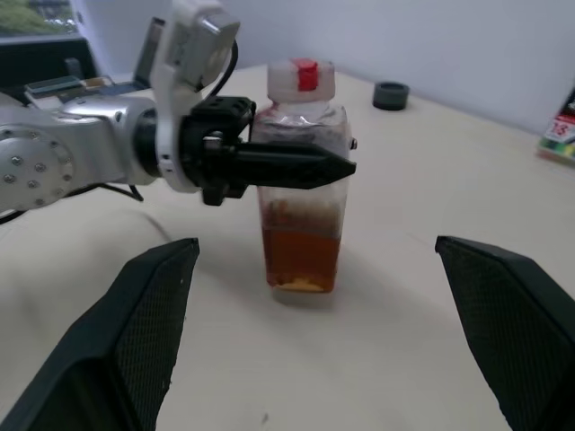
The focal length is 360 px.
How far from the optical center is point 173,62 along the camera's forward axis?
0.210 metres

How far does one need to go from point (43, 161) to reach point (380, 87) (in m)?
0.634

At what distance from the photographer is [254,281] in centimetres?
32.0

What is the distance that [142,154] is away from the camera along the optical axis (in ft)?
0.825

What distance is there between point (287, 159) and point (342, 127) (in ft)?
0.133

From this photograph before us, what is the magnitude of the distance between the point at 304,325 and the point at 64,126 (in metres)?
0.224

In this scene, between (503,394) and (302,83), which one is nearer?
(503,394)

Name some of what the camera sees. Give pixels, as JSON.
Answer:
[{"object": "amber drink", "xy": [301, 249]}]

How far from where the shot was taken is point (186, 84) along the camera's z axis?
8.78 inches

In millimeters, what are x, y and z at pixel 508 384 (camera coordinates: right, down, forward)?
(46, 34, 71)

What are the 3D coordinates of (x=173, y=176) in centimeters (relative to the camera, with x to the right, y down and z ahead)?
(-7.4, -2.8, 24.3)

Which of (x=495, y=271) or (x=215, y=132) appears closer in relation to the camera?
(x=495, y=271)

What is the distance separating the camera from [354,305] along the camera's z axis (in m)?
0.298

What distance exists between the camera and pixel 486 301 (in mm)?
79

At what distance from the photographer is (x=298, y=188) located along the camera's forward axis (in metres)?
0.220

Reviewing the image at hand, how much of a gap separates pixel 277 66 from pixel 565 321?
0.194 meters

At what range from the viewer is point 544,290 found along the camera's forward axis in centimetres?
6.7

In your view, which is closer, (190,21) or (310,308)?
(190,21)
